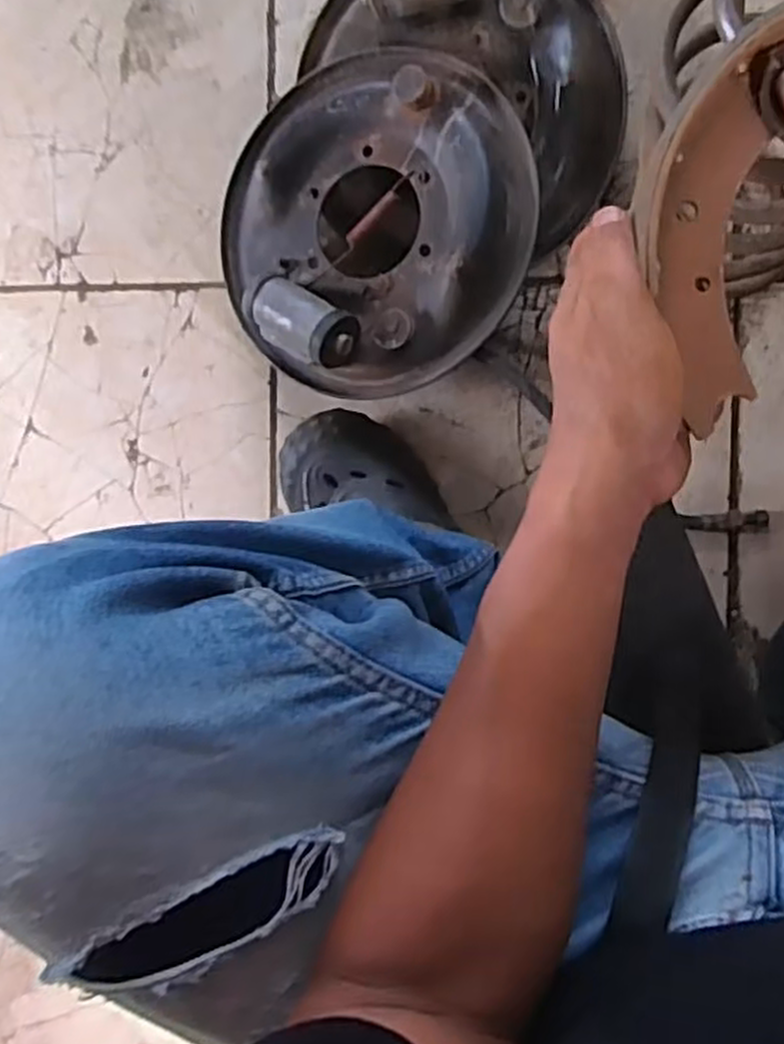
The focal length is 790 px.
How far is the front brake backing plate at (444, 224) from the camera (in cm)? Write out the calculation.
Opposite edges: (382, 47), (382, 400)
Real span: about 28.2 cm
Apparent span = 400 - 47 = 353 px
Distance from the camera = focal length * real span / apparent span = 790 * 28.2 / 353 = 63.1 cm
